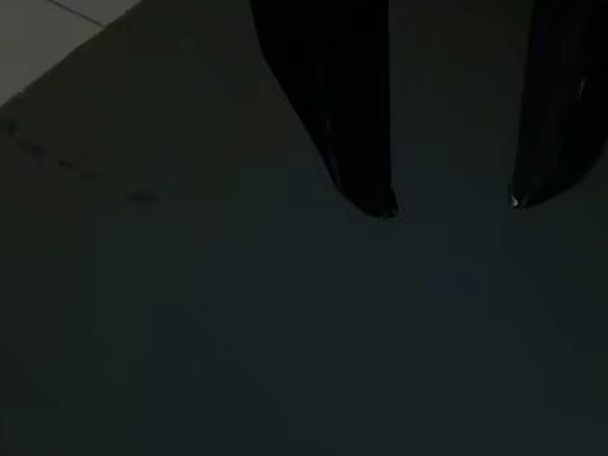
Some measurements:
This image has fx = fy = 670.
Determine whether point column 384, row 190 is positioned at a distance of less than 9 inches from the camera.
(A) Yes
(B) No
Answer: (A)
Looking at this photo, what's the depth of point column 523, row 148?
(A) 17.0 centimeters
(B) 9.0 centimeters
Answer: (B)
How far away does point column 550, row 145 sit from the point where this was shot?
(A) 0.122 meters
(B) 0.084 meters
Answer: (B)
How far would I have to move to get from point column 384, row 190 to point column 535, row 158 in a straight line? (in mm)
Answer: 21 millimeters.
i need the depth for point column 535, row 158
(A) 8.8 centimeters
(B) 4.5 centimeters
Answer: (A)
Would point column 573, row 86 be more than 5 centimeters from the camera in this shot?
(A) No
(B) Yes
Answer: (B)
